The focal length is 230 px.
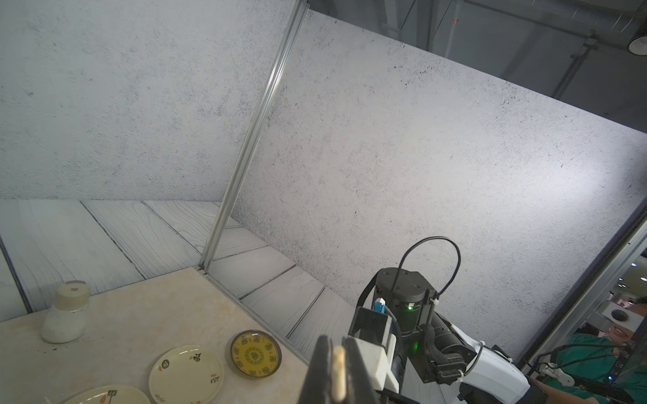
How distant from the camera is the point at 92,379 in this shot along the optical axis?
1.459ft

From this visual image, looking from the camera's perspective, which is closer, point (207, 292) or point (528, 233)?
point (528, 233)

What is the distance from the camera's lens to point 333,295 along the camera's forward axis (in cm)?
75.7

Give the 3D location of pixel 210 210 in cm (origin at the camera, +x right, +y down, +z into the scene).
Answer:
(-40.9, 3.1, 84.9)

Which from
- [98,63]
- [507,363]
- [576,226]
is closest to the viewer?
[507,363]

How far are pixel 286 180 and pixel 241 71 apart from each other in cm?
32.9

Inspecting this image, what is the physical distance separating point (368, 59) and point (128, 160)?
2.236ft

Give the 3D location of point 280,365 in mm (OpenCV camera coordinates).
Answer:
(-127, 454, 662)

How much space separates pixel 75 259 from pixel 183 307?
27.1 cm

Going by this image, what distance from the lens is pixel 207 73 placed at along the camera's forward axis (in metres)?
0.61

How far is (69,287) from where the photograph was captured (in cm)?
47.1

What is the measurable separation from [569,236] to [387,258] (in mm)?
436

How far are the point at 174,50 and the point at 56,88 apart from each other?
213mm

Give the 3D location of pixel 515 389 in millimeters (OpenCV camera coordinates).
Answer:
(303, 277, 339)

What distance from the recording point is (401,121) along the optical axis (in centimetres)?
67.0

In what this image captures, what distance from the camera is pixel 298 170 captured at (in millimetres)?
795

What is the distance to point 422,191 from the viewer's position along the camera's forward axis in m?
0.65

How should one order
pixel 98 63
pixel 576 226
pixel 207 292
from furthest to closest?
pixel 207 292
pixel 576 226
pixel 98 63

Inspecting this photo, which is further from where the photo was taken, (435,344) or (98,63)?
(98,63)

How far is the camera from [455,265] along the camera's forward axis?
2.050 ft

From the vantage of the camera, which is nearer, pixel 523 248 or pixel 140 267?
pixel 523 248

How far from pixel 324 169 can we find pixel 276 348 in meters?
0.54

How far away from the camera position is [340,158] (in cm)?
73.9
